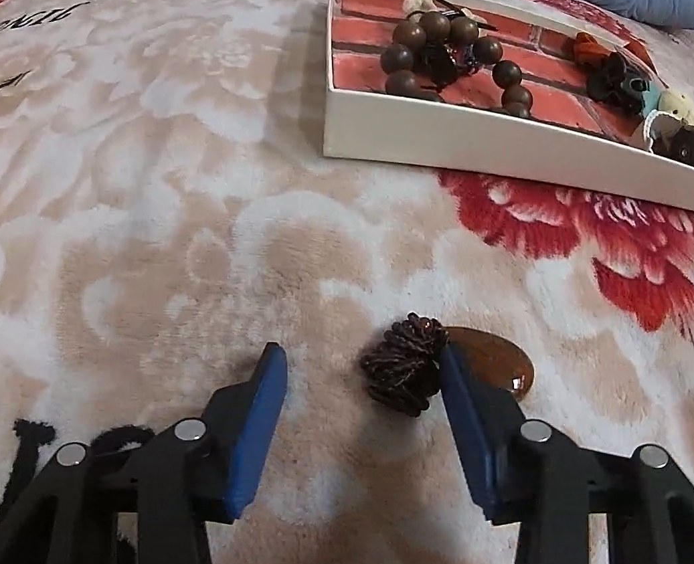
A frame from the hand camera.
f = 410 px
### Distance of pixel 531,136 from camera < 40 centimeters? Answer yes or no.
yes

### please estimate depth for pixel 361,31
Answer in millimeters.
282 millimeters, roughly.

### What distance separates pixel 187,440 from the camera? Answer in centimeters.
About 7.1 centimeters from the camera.

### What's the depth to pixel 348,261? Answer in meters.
Estimated at 0.154 meters.

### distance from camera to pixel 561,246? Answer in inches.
I'd say 6.9 inches.

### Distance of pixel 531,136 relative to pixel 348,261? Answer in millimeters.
104 millimeters or so.

